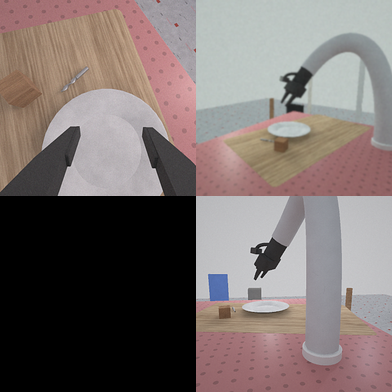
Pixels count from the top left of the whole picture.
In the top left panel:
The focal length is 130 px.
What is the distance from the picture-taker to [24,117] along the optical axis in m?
0.239

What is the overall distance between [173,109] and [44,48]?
0.911ft

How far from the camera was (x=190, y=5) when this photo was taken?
133.0cm

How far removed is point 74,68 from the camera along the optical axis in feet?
0.851

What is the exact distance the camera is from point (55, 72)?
0.845 ft

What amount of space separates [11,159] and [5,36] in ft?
0.759

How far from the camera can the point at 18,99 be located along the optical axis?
21.2 cm

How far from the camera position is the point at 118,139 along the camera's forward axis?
225 millimetres

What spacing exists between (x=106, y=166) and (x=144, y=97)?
0.140 m

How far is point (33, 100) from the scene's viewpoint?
246 mm

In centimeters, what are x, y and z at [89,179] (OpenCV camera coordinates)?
(-1.4, 13.1, 21.3)

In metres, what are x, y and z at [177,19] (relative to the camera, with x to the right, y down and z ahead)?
(0.807, -0.800, 1.291)

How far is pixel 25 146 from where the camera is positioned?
0.751 ft

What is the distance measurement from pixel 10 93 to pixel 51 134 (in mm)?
87

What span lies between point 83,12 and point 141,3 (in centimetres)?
139.2

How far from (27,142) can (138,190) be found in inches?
7.76

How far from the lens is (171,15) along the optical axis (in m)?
1.301

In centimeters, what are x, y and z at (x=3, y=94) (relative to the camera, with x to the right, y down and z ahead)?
(-14.1, -0.6, 20.8)
